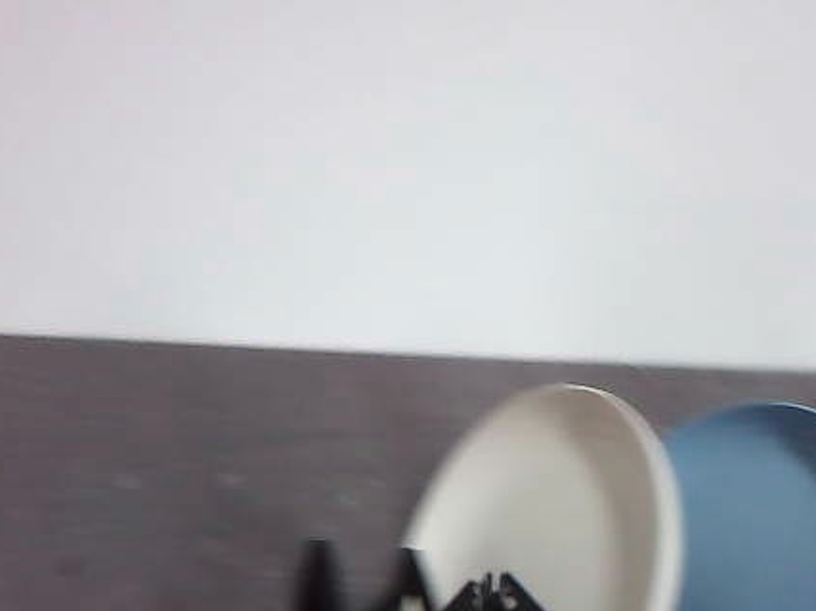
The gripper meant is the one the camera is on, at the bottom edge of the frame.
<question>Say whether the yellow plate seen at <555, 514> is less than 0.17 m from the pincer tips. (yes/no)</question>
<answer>no</answer>
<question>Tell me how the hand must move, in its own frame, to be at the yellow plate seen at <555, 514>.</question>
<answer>0.033 m to the right, 0.128 m down and 0.293 m forward</answer>
